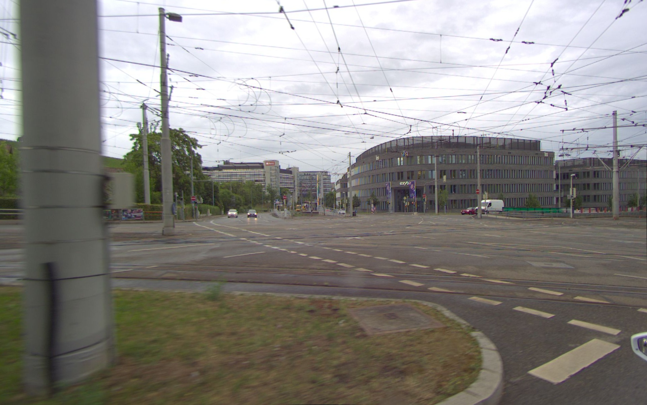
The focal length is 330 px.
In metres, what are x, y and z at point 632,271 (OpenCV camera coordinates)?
(7.25, 1.50, 7.83)

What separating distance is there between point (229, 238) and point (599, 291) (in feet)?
39.4

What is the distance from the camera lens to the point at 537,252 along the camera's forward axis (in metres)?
10.9

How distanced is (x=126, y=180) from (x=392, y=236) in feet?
43.4

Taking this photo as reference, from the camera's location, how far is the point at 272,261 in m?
8.54

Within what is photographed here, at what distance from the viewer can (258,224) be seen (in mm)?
22609

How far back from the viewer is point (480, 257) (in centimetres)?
941

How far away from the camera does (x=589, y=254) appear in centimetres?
1041

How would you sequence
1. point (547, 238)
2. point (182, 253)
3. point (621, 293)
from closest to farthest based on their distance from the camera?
point (621, 293) → point (182, 253) → point (547, 238)

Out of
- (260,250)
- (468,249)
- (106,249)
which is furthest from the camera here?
(468,249)

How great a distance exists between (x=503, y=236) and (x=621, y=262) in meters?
6.41

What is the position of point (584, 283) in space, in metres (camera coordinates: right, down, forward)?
(5.05, 1.47, 6.47)

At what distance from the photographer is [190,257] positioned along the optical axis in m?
8.95

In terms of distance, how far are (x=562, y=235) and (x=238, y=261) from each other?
1544cm

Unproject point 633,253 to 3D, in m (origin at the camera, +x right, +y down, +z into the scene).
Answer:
(9.83, 1.50, 10.61)

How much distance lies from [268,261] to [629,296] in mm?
7287

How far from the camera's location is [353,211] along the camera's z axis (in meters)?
57.5

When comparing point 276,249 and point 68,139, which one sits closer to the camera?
point 68,139

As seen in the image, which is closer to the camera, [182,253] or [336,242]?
[182,253]

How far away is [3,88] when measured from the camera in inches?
92.3

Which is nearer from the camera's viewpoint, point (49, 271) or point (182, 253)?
point (49, 271)

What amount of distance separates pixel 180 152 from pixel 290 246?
174ft

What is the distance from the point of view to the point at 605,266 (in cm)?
818
